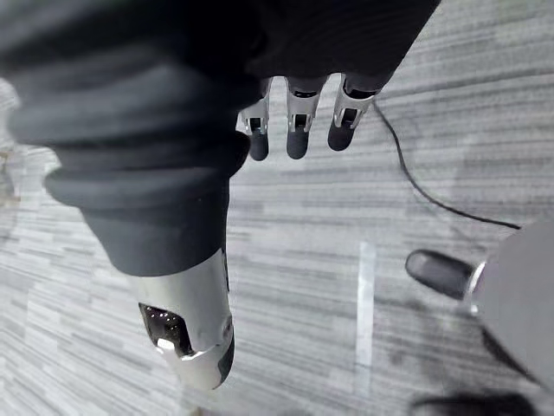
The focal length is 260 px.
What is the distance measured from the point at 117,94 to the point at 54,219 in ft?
4.915

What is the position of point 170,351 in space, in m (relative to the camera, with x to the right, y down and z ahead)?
(-0.023, 0.032, 0.062)

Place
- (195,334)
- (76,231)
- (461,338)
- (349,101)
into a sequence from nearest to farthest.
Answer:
(195,334) → (349,101) → (461,338) → (76,231)

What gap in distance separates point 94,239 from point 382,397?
41.79 inches

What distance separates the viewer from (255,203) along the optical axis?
0.695m

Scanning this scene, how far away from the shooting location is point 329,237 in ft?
1.960

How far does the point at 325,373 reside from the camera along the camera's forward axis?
56.4 cm

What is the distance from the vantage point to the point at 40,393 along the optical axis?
3.654 feet

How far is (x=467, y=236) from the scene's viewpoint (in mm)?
489

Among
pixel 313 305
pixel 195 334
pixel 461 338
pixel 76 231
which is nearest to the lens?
pixel 195 334

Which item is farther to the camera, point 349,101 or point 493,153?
point 493,153

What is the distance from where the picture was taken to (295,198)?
2.109 ft

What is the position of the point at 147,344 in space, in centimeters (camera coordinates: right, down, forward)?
(-37.8, 39.5, 81.6)

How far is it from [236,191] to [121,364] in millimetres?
698

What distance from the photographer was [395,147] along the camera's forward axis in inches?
21.96

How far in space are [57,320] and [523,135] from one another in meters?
1.589

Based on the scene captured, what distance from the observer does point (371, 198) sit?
0.567 metres

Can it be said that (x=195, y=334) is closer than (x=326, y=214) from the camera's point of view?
Yes

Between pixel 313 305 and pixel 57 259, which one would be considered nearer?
pixel 313 305

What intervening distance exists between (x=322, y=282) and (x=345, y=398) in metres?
0.235

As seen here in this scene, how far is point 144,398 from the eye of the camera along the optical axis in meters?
0.800

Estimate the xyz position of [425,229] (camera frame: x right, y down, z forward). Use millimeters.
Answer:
(308, 24, 520)

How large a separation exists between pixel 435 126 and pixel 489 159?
114 millimetres
